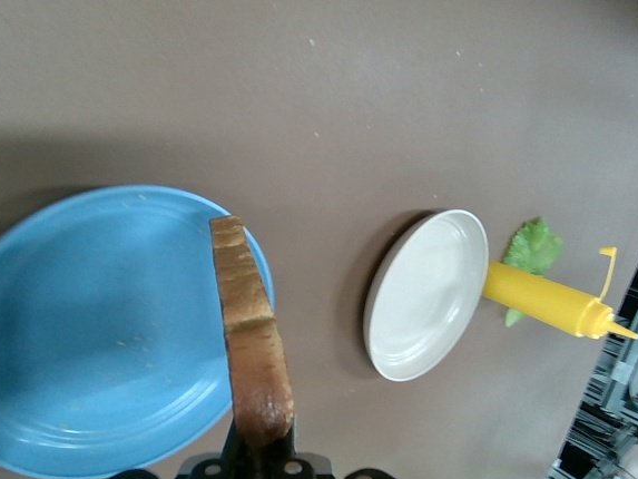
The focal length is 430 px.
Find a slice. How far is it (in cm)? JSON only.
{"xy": [262, 401], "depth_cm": 12.2}
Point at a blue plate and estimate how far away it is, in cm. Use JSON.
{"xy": [81, 368], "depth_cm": 27.3}
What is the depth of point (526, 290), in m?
0.517
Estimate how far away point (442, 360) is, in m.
0.596
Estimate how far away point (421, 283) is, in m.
0.483
